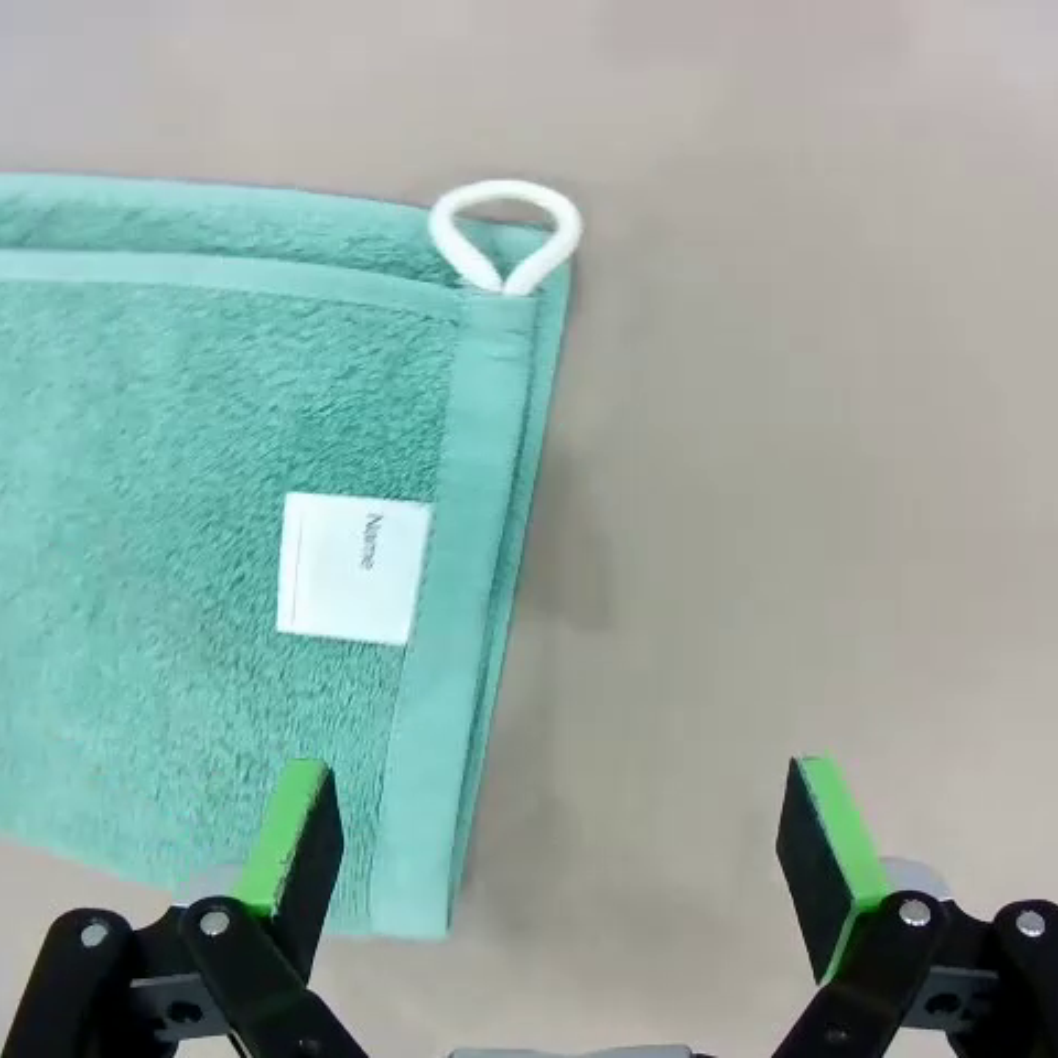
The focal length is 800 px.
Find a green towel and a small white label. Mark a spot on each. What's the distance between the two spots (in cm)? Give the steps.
Green towel: pixel (93, 373), depth ≈ 17.6 cm
Small white label: pixel (353, 549), depth ≈ 18.6 cm
Offset in the image plane ≈ 8.1 cm
Depth offset = 18.6 − 17.6 = 1.0 cm
Straight-line distance = √(offset in the image plane² + depth offset²) = √(8.1² + 1.0²) = 8.2 cm
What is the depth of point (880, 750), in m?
0.205
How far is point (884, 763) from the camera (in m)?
0.206
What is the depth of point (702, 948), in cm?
21.6
